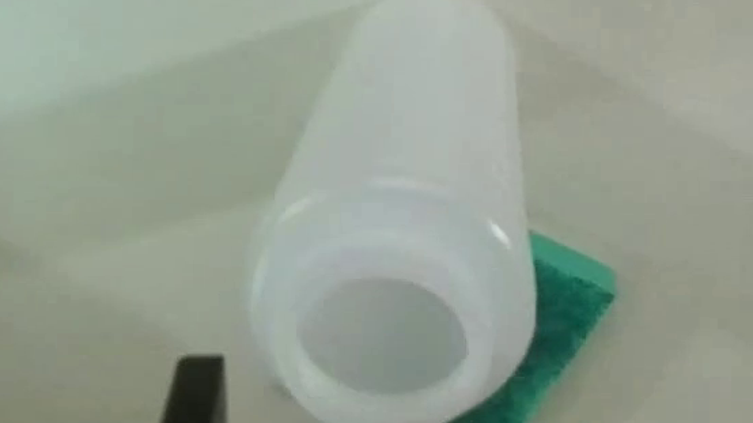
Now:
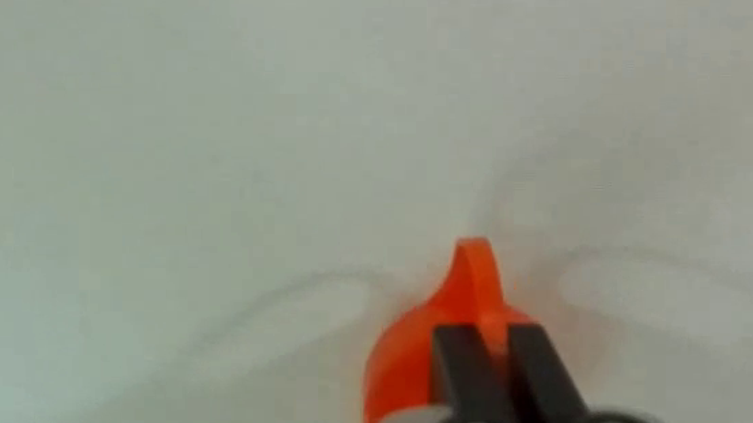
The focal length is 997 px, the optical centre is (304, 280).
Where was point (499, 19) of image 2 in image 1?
out of view
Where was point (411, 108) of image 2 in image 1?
out of view
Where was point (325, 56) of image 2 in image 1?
out of view
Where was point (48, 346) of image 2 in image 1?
out of view
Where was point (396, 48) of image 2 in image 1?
out of view
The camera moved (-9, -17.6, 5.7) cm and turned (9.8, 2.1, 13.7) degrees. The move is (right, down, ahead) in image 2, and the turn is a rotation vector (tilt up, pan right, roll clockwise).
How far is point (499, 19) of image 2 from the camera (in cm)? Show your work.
Match in image 1: out of view, so can't triangulate
Depth by eye: about 18.9 cm
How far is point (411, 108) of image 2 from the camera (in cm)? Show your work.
Match in image 1: out of view, so can't triangulate
Depth by eye: about 19.5 cm
